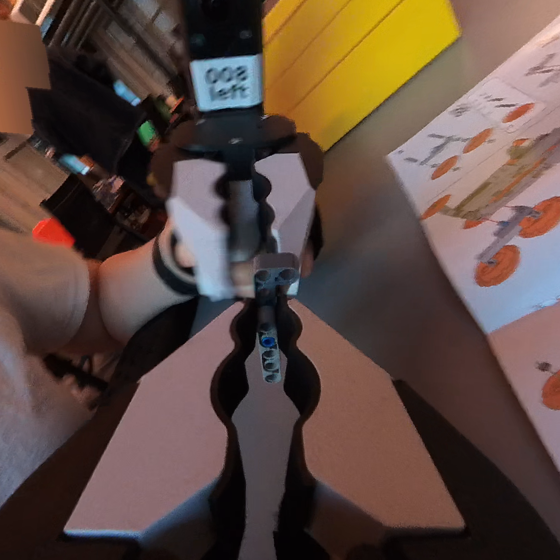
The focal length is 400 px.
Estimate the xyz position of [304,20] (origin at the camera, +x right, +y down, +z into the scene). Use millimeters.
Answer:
(17, -187, 332)

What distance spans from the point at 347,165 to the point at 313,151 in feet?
0.41

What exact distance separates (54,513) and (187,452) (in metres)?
0.02

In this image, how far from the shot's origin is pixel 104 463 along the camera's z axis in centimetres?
7.0

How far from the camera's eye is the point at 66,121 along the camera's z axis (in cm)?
143.0

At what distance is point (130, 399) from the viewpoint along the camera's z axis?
0.09m

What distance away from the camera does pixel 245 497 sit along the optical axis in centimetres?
18.0

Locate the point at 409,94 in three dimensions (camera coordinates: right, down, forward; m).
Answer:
(0.100, -0.140, 0.344)

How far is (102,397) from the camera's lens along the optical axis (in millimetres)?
355

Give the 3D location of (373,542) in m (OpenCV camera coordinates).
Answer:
(0.015, 0.042, 0.059)

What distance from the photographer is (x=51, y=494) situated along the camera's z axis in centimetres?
6.4

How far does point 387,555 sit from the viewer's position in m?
0.06

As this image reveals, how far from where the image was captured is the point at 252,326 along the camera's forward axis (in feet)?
0.42

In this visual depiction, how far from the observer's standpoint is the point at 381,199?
0.27 m
